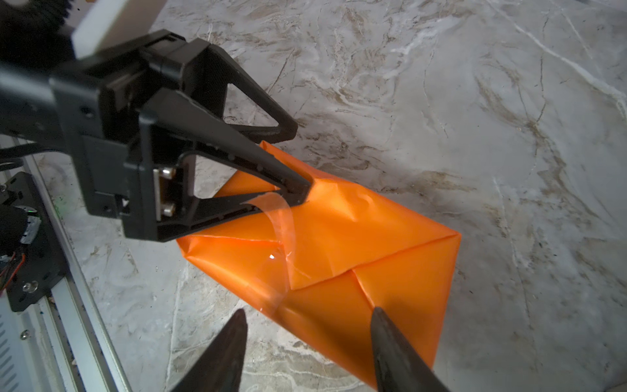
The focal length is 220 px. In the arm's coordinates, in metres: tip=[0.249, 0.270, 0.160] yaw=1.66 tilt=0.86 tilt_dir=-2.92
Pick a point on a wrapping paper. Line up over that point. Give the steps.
Wrapping paper: pixel (373, 231)
Going straight down, the gripper lands at: (312, 317)
Error right in the image ≈ 0.031 m
Error up in the image ≈ 0.038 m
Image right, in the arm's axes = (cos(yaw), sin(yaw)) = (cos(1.66), sin(1.66)) = (-0.089, 0.996)
Image up, in the arm's axes = (-sin(yaw), cos(yaw)) = (-0.996, -0.089)
Move = error right × image right + error up × image up = 0.031 × (-0.089, 0.996) + 0.038 × (-0.996, -0.089) = (-0.041, 0.027) m
Target = tip + move = (0.249, 0.270) + (-0.041, 0.027) = (0.208, 0.297) m
Distance to move = √((-0.041)² + 0.027²) = 0.049 m
Lined up to begin with (within 0.02 m)? 0.049 ≥ 0.02, so no
